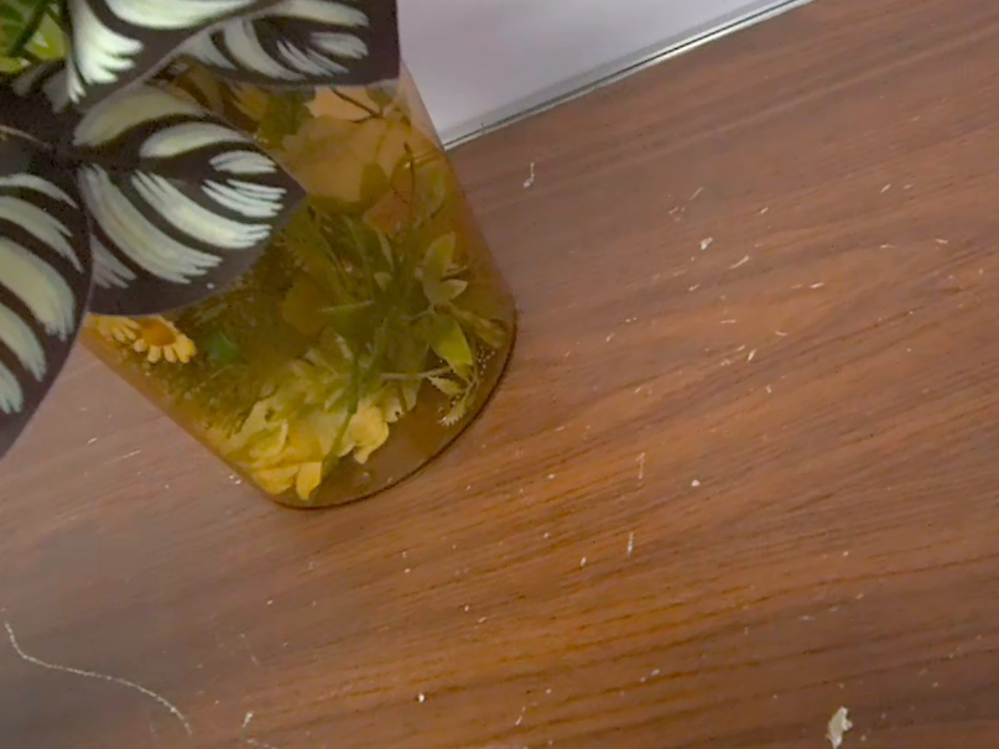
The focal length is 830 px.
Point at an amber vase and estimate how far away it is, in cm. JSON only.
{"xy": [326, 373], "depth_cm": 31.1}
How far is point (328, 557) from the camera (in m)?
0.34
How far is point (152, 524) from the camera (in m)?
0.40
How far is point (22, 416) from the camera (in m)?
0.16
